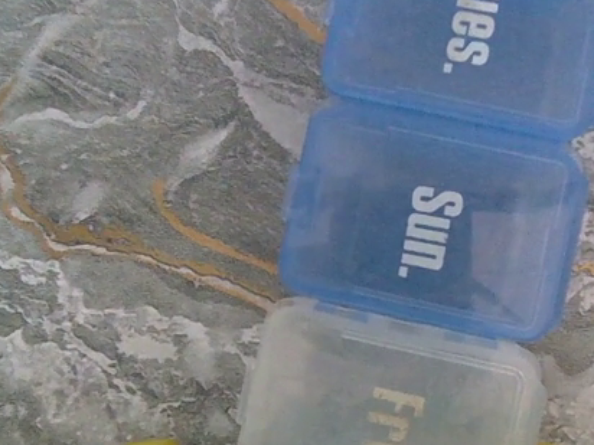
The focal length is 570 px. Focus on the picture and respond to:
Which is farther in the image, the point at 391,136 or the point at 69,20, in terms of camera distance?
the point at 69,20

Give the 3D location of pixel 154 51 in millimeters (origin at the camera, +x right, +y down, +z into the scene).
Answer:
(-26, -32, 108)

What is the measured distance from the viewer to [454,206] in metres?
0.076

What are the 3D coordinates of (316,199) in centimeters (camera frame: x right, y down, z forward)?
(0.3, -0.3, 8.0)

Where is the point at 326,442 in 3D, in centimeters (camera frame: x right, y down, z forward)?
(0.4, 3.1, 7.7)

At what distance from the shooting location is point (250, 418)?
3.14 inches

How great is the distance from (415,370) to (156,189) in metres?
0.058

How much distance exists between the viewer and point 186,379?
0.102 m

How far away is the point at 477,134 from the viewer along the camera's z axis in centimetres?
7.7

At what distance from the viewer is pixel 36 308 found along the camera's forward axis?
0.106m

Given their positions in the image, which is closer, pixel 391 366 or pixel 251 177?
pixel 391 366

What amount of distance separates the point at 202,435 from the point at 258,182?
0.047 metres

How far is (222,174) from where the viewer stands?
0.343 ft

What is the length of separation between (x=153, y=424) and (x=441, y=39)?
81mm

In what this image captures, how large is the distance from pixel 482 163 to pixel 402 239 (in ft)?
0.049

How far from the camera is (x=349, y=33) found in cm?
8.1

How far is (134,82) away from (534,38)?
7.0cm

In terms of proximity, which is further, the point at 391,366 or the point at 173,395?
the point at 173,395

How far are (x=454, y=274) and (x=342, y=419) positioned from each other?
0.025 m

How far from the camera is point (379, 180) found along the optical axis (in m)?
0.079

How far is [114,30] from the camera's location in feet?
0.358
